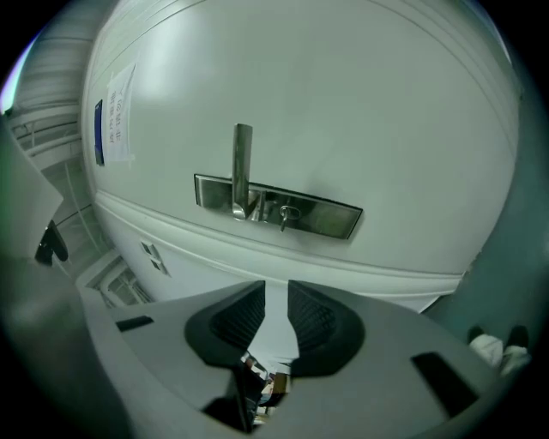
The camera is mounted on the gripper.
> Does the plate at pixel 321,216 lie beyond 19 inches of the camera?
No
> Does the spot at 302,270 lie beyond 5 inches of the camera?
Yes
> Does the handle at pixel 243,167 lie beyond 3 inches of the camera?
Yes
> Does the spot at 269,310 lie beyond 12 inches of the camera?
Yes
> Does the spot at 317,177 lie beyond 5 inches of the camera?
Yes
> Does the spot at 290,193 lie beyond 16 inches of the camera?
No
